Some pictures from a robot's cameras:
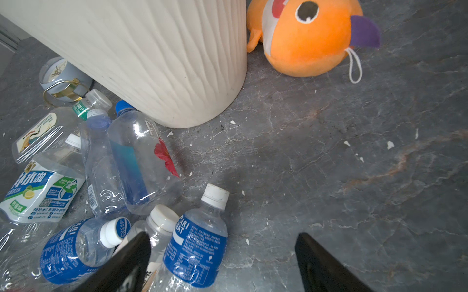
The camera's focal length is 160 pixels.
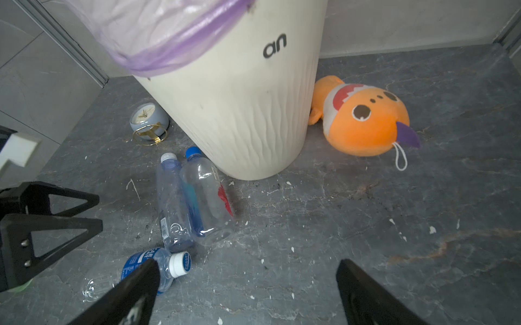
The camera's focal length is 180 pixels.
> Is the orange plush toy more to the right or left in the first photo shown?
Right.
